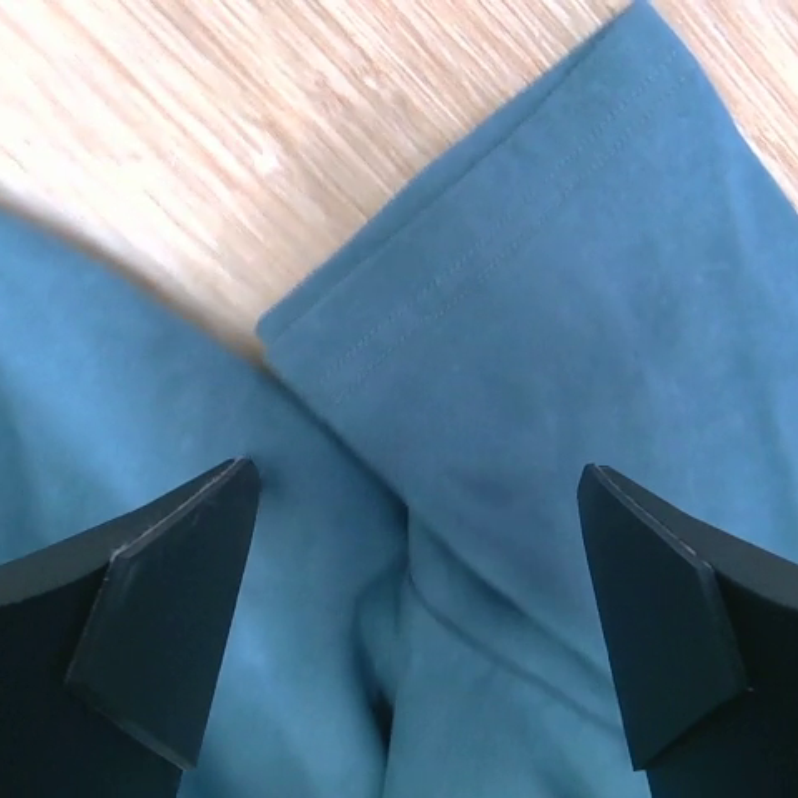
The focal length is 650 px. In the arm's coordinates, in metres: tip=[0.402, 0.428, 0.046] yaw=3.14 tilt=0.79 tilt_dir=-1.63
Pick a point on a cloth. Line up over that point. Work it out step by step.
Cloth: at (594, 286)
Spot straight below the gripper: (409, 462)
Error right in the picture ≈ 0.048 m
Error up in the picture ≈ 0.045 m
Picture right, in the arm's axes = (cos(yaw), sin(yaw)) = (cos(3.14), sin(3.14)) = (-1.000, 0.002)
Picture up, in the arm's axes = (-sin(yaw), cos(yaw)) = (-0.002, -1.000)
Move = error right · picture right + error up · picture up = 0.048 · (-1.000, 0.002) + 0.045 · (-0.002, -1.000) = (-0.048, -0.045) m
Goal = tip + move = (0.402, 0.428) + (-0.048, -0.045) = (0.354, 0.383) m
Distance to move = √((-0.048)² + (-0.045)²) = 0.066 m
Lined up to begin with (within 0.02 m)? 0.066 ≥ 0.02, so no
